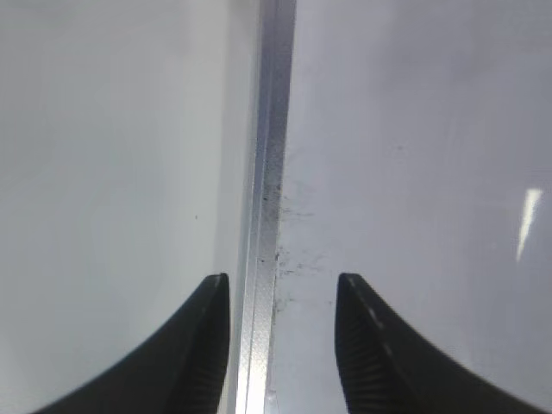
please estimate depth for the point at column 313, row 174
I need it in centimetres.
21.7

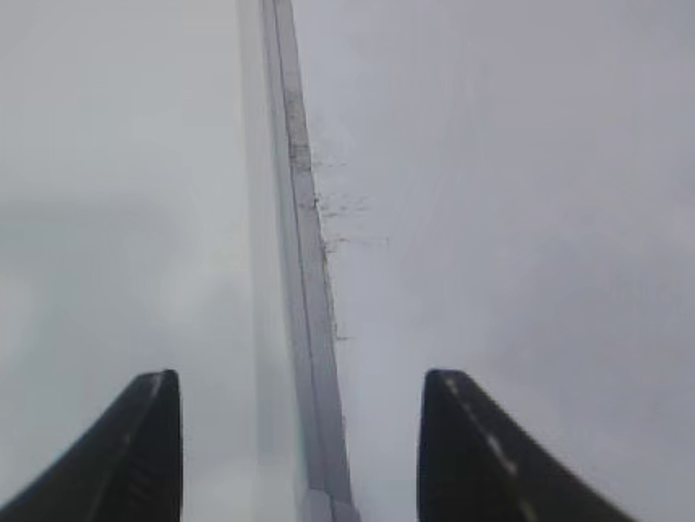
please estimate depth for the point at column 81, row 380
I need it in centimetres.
31.5

